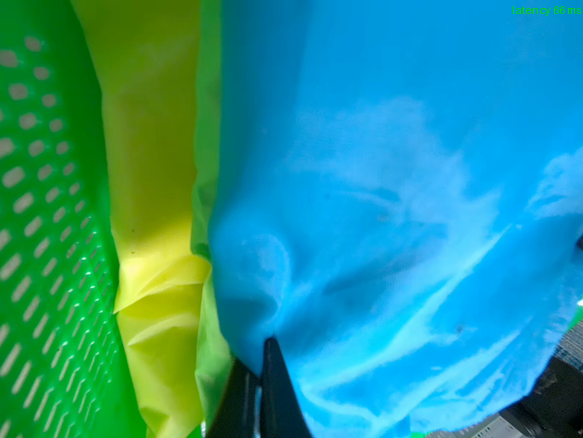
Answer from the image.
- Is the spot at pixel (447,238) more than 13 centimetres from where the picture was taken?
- Nope
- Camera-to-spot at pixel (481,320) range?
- I'd estimate 12.0 centimetres.
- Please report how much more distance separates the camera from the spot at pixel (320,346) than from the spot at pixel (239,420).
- by 4.7 centimetres
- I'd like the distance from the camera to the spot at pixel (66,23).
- 7.1 centimetres.
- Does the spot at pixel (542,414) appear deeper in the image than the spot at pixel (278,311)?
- Yep
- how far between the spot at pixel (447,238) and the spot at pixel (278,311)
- About 6.1 centimetres, straight-line.
